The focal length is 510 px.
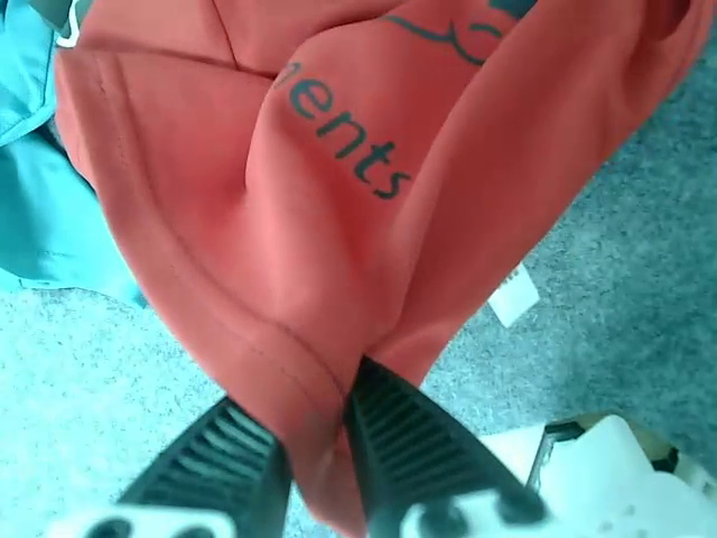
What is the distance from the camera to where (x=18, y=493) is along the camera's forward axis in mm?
264

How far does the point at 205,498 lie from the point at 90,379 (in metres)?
0.18

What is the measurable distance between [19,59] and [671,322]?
0.28 m

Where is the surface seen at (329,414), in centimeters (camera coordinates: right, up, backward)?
(-0.4, -3.2, -11.0)

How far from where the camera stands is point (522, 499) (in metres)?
0.08

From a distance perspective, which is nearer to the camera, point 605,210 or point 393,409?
point 393,409

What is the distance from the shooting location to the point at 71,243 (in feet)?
0.73

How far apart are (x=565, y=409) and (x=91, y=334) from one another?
0.21 metres

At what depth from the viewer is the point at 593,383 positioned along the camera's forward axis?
0.21 meters

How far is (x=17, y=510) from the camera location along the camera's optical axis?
268 mm

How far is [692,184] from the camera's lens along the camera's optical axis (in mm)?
189

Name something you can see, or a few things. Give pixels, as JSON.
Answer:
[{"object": "red shirt", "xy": [370, 169]}]

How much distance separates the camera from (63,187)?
0.22 meters

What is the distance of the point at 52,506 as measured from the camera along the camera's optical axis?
264 millimetres

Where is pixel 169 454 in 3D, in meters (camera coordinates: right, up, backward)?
(-0.032, -0.034, -0.091)

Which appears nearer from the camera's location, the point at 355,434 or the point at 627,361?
the point at 355,434

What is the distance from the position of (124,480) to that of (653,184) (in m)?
0.27

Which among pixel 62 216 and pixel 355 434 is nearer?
pixel 355 434
